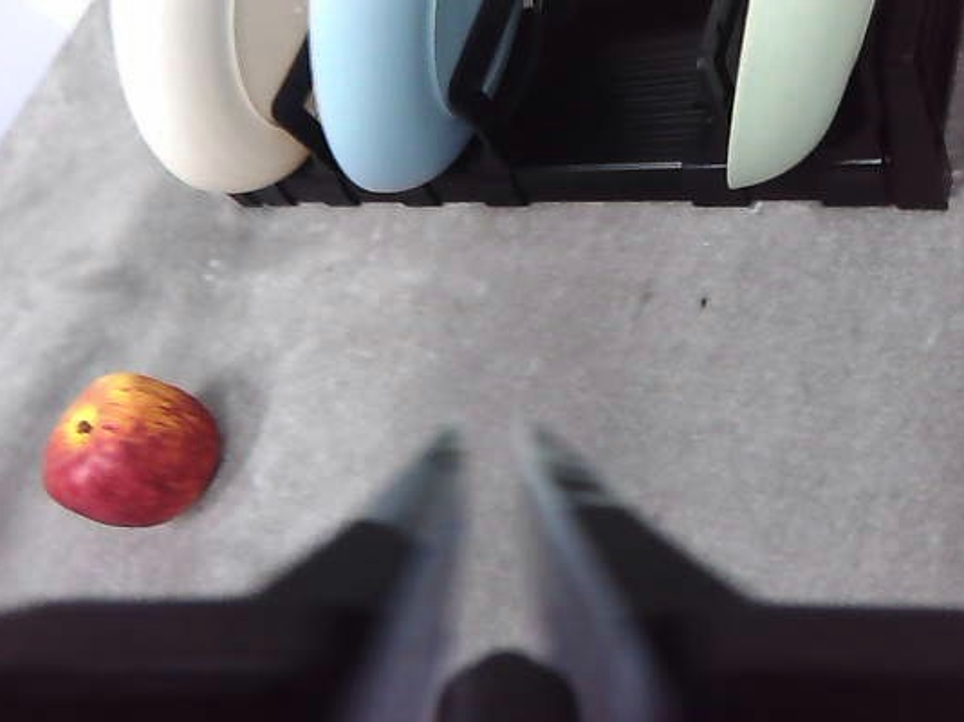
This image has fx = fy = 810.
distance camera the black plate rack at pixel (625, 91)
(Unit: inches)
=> Depth: 15.2 in.
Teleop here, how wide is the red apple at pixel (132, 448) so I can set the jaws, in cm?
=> Best guess: 7.7 cm.
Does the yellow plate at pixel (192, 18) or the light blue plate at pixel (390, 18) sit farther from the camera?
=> The yellow plate is further away.
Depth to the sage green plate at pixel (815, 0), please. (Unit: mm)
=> Looks like 193 mm.
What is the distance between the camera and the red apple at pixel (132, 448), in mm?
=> Roughly 374 mm from the viewpoint.
